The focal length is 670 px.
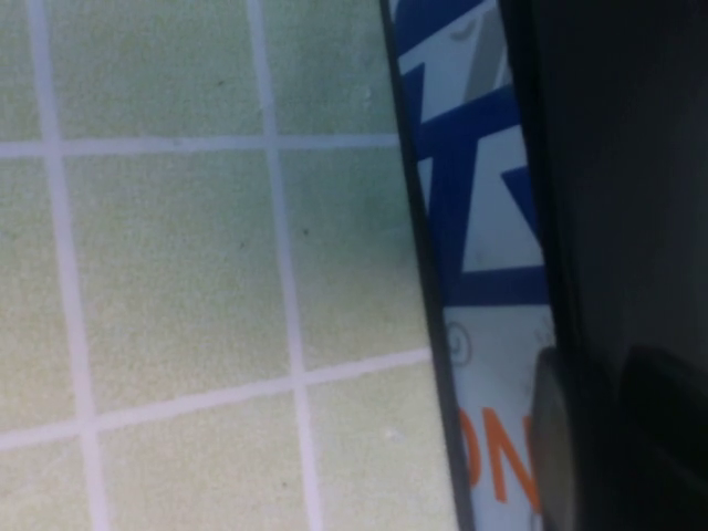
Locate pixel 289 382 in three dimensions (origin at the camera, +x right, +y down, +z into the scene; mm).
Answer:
(-13, 21, 135)

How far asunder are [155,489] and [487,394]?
66 mm

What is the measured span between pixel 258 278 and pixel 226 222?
0.013m

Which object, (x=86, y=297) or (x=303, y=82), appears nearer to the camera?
(x=86, y=297)

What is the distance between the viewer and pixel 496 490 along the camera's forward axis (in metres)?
0.136

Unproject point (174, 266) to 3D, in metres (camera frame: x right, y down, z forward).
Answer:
(-0.033, -0.003, 0.126)

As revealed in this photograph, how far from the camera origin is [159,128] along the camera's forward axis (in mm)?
126

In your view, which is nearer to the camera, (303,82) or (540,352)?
(540,352)

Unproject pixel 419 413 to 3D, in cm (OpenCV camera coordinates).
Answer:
(1.5, 3.0, 14.9)

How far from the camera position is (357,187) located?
0.144 m

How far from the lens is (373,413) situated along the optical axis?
0.471 feet

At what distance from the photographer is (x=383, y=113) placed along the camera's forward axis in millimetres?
148

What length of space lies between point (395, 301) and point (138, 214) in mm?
57

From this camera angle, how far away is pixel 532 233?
0.117 meters

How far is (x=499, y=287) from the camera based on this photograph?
5.00 inches

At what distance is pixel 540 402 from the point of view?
112mm

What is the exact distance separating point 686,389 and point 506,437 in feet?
0.126

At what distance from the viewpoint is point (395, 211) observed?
148 millimetres

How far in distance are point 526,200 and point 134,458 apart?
83mm

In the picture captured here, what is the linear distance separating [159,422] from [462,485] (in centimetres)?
6.7
